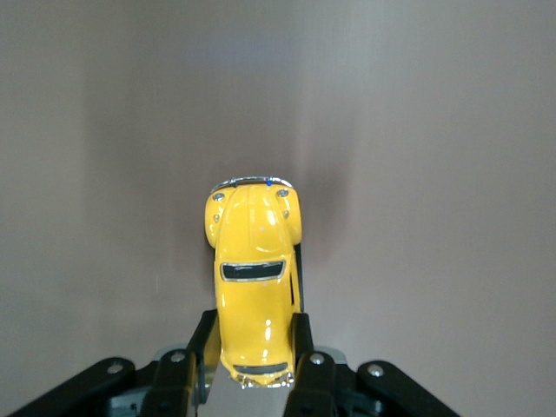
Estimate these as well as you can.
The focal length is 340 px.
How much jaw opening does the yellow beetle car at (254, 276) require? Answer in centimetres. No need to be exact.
4 cm
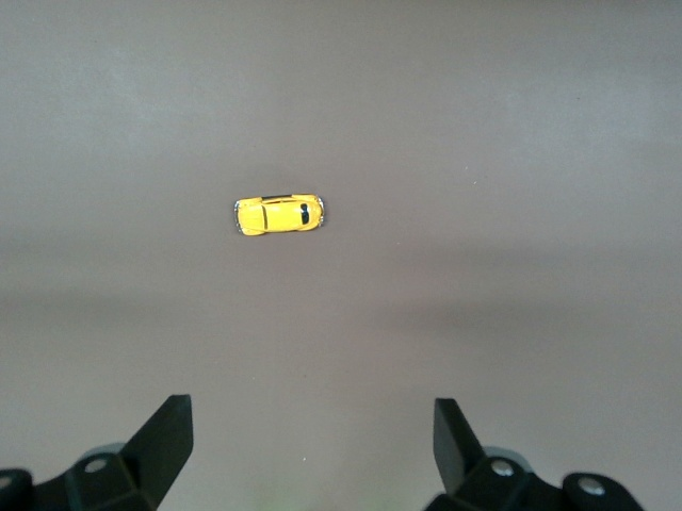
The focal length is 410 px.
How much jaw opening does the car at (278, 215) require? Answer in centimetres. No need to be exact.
4 cm
